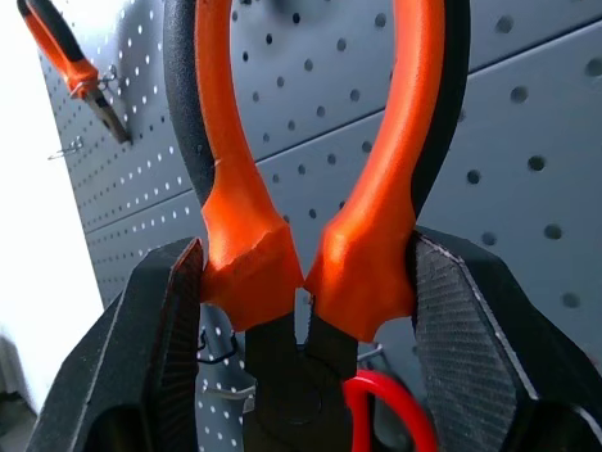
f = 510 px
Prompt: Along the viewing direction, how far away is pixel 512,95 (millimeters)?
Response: 177 mm

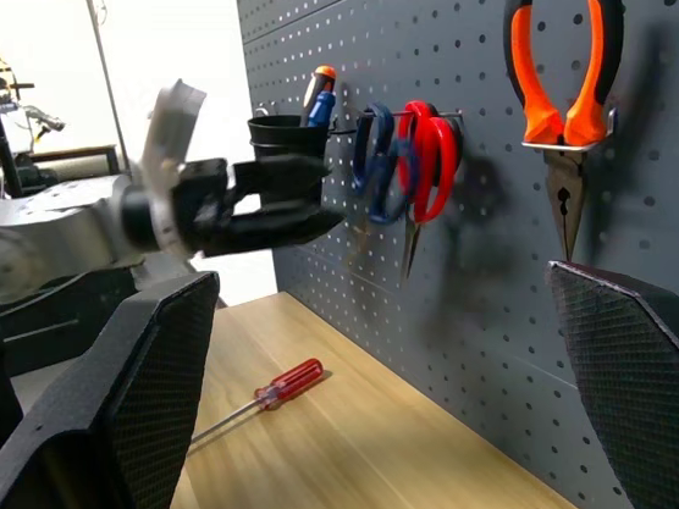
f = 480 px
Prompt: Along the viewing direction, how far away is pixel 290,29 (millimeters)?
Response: 561 mm

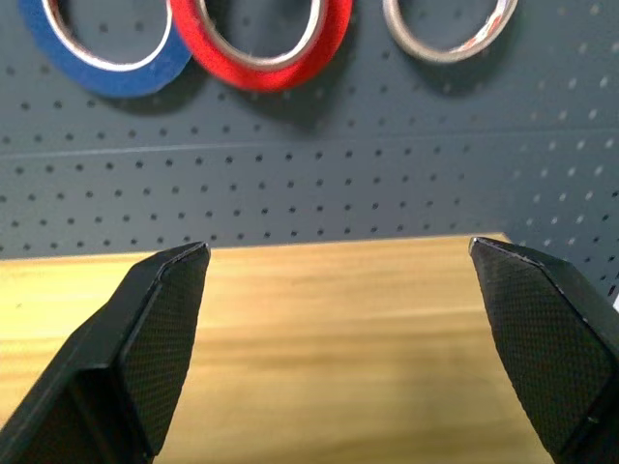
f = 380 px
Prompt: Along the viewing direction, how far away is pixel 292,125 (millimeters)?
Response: 290 mm

